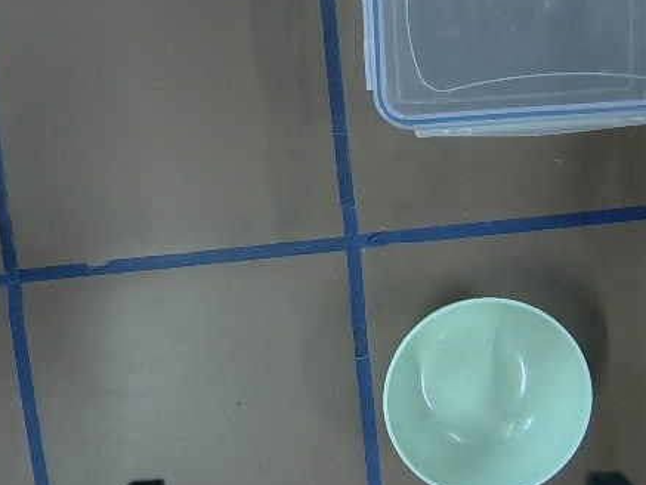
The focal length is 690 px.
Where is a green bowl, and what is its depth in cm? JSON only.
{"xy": [487, 388], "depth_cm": 49.7}
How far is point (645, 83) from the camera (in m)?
0.40
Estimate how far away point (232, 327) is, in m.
0.50
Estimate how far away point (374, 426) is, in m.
0.51
